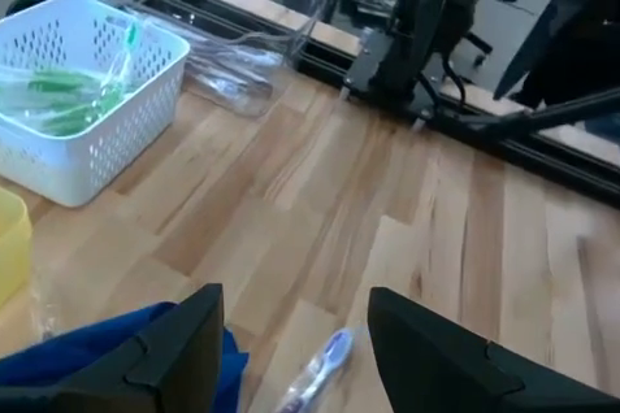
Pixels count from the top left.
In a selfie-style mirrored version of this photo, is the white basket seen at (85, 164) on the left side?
no

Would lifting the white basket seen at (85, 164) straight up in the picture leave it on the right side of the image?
no

